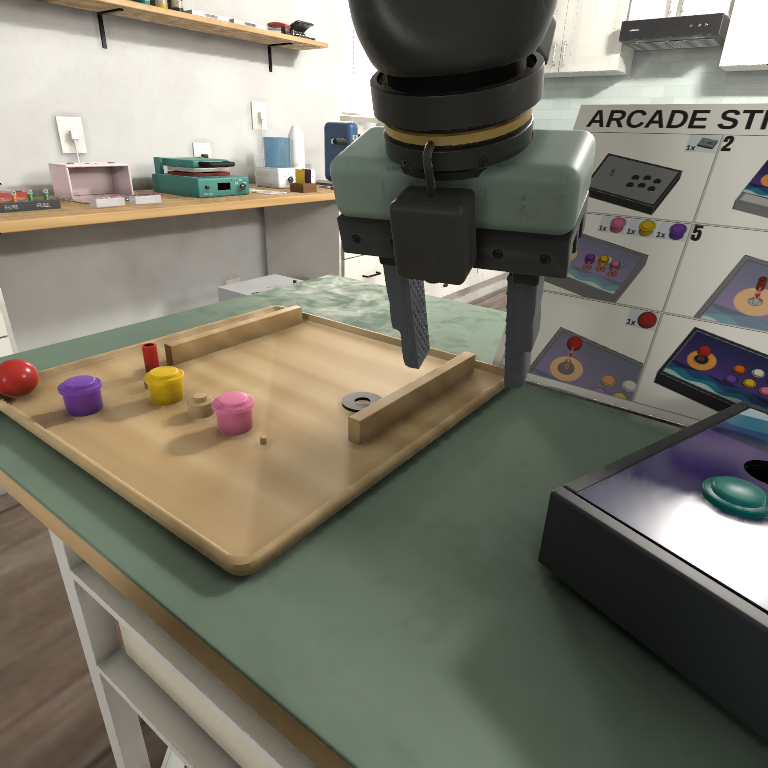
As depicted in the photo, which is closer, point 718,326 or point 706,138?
point 718,326

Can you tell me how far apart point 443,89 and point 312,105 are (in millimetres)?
2966

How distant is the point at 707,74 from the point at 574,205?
467.8cm

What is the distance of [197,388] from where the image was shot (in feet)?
1.690

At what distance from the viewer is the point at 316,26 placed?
2698 millimetres

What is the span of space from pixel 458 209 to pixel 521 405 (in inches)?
12.99

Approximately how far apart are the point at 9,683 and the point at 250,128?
2330 mm

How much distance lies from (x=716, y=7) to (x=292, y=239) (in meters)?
3.112

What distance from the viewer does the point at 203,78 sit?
2.299 meters

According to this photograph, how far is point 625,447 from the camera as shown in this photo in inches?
17.61

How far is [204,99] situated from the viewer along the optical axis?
2.328 metres

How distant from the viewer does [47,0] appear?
1.761 meters

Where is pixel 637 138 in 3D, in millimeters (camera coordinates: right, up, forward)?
(254, 246, 542)

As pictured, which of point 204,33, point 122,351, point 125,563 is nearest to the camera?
point 125,563

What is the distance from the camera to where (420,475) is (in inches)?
15.82

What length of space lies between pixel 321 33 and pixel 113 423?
9.562 ft

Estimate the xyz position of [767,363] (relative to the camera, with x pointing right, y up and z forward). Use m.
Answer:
(0.322, 0.017, 0.453)

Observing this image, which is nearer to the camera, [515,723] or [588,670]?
[515,723]

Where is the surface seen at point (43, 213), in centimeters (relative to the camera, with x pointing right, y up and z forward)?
(-97.6, 48.9, 154.8)

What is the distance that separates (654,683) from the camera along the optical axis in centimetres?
25.2

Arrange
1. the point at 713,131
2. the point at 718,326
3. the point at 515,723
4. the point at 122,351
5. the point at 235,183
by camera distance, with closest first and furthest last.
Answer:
the point at 515,723 < the point at 718,326 < the point at 713,131 < the point at 122,351 < the point at 235,183

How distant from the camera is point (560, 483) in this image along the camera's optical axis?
398 millimetres

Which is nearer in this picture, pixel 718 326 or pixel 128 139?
pixel 718 326
